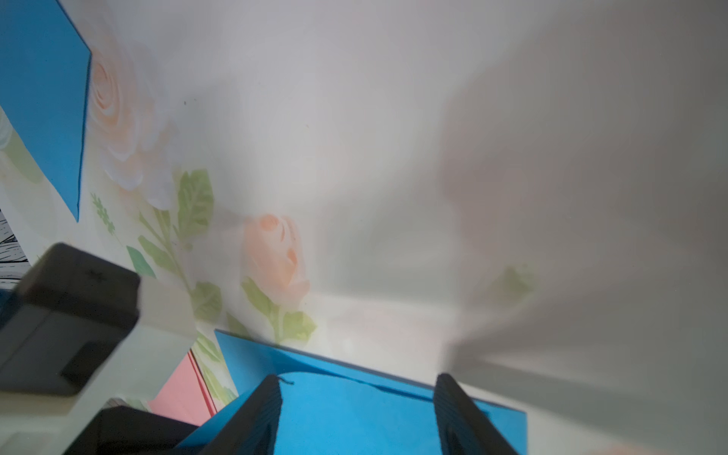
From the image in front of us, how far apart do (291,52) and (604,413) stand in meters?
0.149

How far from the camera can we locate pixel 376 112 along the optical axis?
0.267 ft

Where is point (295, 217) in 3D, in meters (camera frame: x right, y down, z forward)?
(-0.028, -0.008, 0.113)

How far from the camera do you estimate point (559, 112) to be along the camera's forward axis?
0.061 metres

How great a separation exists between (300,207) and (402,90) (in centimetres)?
5.8

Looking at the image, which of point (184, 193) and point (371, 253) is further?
point (184, 193)

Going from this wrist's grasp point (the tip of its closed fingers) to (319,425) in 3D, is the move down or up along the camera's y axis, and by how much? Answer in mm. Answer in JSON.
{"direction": "down", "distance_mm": 59}

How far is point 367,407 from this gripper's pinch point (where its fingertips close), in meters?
0.047

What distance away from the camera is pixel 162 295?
104 mm

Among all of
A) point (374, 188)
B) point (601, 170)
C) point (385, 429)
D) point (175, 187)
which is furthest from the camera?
point (175, 187)

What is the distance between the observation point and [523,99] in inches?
2.50

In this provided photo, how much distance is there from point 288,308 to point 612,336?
0.127 m

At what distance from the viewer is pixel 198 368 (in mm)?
226

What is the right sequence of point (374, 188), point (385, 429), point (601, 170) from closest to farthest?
1. point (601, 170)
2. point (374, 188)
3. point (385, 429)

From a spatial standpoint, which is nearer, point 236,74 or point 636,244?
point 636,244

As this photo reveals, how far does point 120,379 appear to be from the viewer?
9.0 cm

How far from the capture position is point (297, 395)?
158 mm

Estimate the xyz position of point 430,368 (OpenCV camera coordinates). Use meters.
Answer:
(0.029, 0.050, 0.104)

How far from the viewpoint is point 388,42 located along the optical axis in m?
0.074

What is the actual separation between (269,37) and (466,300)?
110 mm

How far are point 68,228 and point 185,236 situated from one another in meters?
0.241

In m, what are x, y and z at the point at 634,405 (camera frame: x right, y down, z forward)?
(0.080, 0.045, 0.073)

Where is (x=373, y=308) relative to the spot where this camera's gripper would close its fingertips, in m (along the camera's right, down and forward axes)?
(0.006, -0.022, 0.013)

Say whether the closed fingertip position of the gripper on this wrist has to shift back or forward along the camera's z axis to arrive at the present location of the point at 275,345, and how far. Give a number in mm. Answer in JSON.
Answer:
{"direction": "forward", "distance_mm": 60}

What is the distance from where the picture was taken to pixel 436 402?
0.091 meters

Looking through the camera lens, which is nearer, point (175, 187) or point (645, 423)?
point (645, 423)
